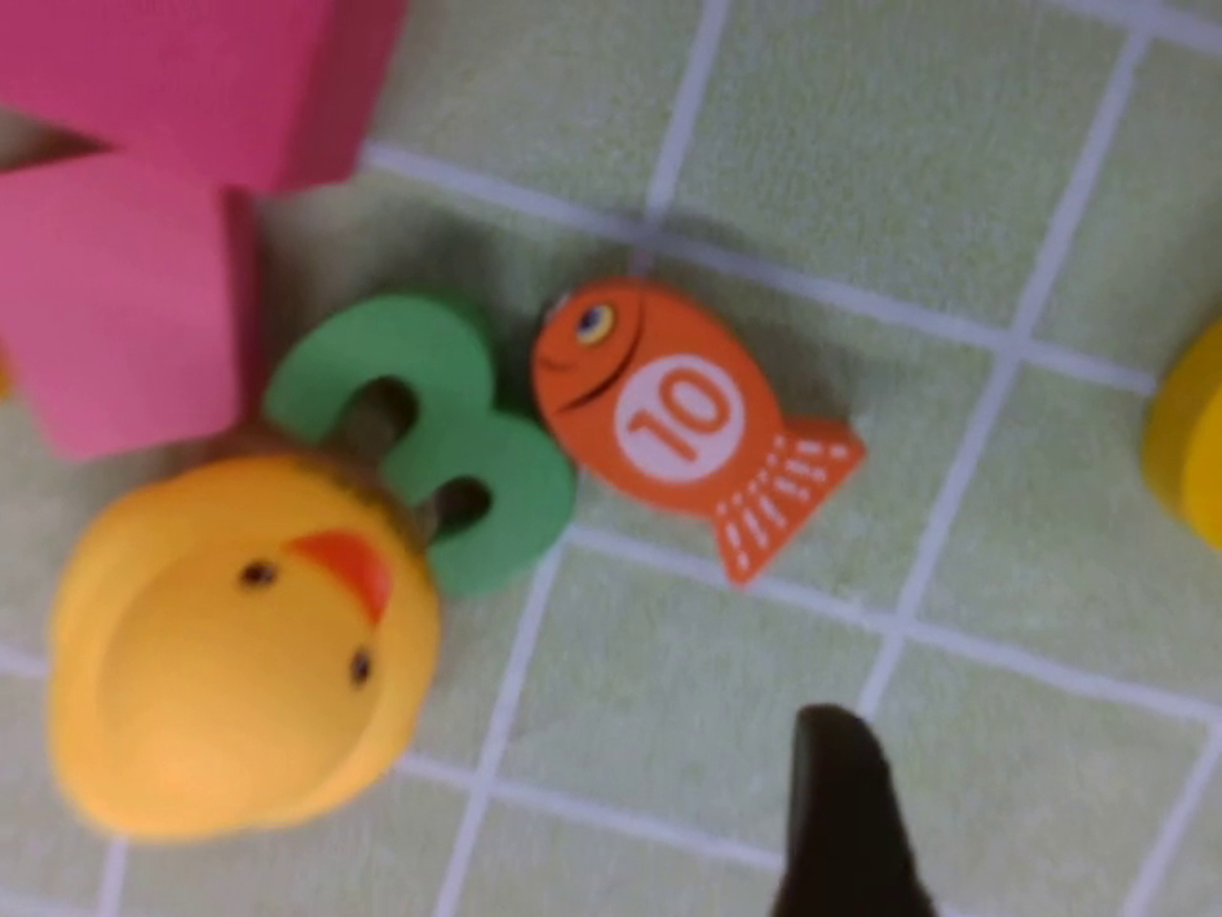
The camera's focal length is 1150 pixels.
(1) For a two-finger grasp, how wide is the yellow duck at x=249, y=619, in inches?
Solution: 1.8in
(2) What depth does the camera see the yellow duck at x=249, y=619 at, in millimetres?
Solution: 132mm
